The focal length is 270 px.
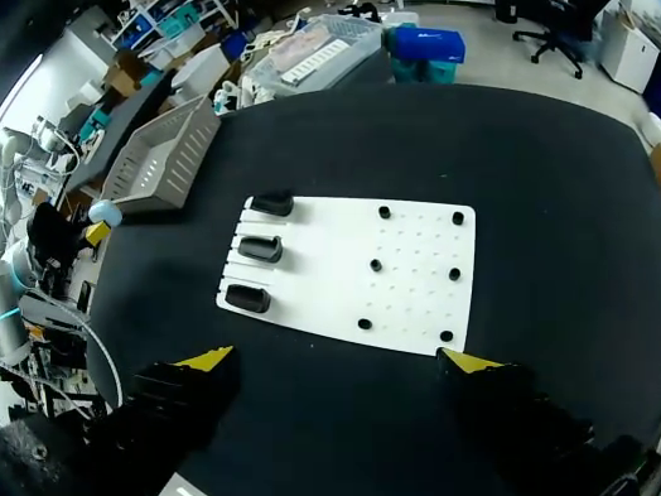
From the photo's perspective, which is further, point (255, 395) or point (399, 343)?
point (255, 395)

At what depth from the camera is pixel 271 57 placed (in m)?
0.806

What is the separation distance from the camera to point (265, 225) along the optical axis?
0.340 m

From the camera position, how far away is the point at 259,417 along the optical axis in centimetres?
26.2

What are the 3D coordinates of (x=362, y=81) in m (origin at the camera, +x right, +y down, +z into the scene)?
(0.089, -0.480, 0.654)

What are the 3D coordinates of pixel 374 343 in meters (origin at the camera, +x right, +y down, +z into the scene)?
(0.042, 0.094, 0.246)

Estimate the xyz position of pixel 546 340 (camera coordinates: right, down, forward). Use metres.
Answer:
(0.218, 0.092, 0.191)

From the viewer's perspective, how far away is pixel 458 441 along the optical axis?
189 millimetres

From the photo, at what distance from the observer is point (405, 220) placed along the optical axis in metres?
0.279

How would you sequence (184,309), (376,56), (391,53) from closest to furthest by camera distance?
(184,309) → (376,56) → (391,53)

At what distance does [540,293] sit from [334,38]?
908mm

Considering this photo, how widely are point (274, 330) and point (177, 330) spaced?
18.0 centimetres

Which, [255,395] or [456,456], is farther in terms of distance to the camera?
[255,395]

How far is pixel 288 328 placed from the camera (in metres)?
0.289

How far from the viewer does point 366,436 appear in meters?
0.221

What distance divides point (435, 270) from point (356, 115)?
0.267 meters

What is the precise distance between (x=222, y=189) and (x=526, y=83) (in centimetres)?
191.3

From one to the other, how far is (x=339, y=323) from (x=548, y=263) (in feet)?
0.778

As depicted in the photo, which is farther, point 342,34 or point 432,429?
point 342,34

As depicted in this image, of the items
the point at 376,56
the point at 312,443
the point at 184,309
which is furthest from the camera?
the point at 376,56

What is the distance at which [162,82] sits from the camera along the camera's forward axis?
3.349 ft

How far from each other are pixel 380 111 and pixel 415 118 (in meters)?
0.056

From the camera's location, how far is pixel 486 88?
1.039ft
